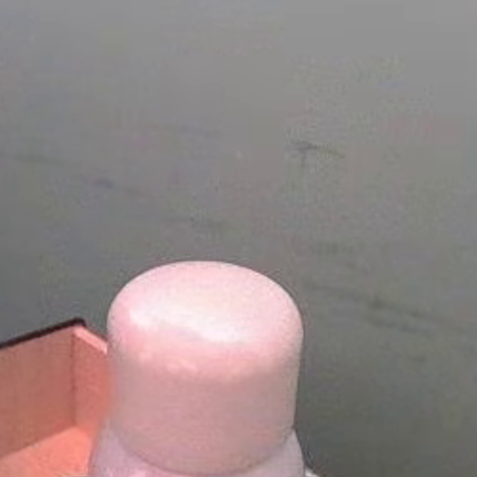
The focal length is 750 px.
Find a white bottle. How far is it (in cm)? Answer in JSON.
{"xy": [195, 470], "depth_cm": 12.1}
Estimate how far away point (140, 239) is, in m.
0.40
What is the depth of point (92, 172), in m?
0.41
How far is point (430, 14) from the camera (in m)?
0.27
